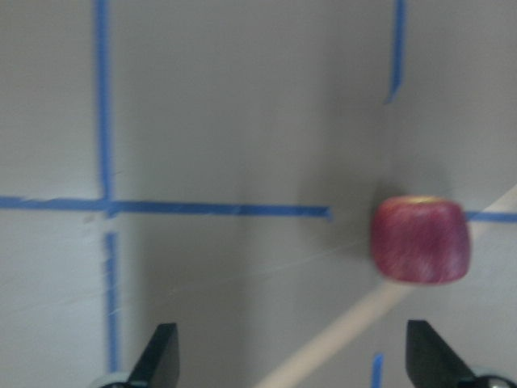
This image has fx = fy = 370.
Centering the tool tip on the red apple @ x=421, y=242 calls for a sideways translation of 10.9 cm right.
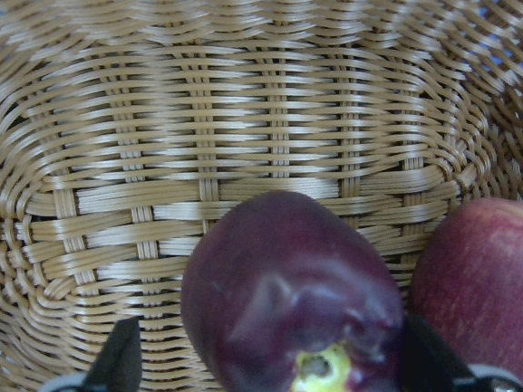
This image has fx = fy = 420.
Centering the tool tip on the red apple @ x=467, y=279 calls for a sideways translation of 7.7 cm right.
